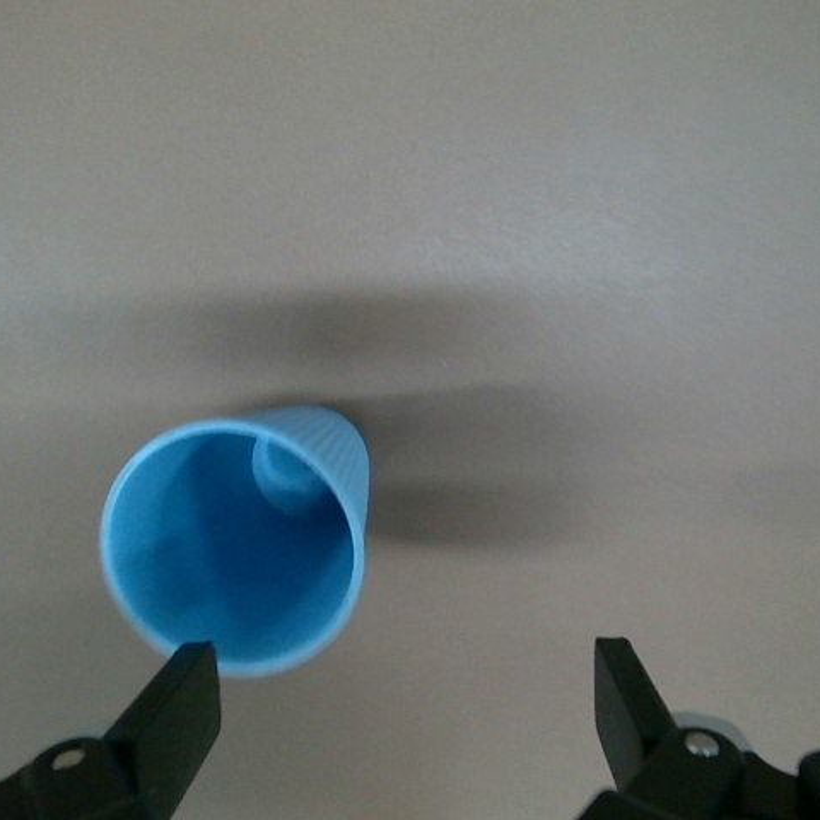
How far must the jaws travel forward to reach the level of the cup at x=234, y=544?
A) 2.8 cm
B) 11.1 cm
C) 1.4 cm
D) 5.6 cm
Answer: B) 11.1 cm
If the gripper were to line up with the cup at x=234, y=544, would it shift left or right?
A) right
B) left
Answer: B) left
